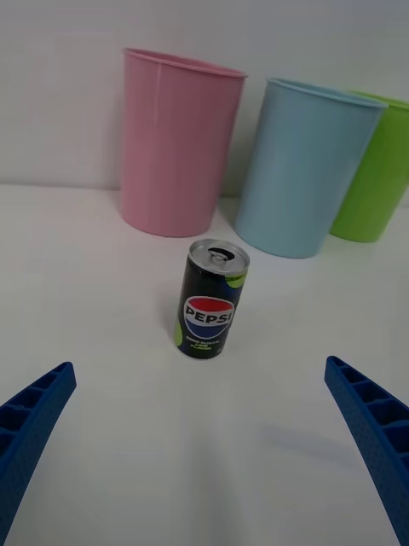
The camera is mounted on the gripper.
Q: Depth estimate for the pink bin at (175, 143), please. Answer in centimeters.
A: 42.5 cm
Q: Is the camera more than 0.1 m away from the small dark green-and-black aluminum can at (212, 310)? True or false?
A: True
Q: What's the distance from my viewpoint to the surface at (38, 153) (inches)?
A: 21.5 in
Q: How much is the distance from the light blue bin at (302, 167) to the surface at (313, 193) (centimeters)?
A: 4.0 cm
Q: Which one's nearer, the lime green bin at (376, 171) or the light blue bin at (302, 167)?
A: The light blue bin
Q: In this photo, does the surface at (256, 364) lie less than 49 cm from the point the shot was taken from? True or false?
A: True
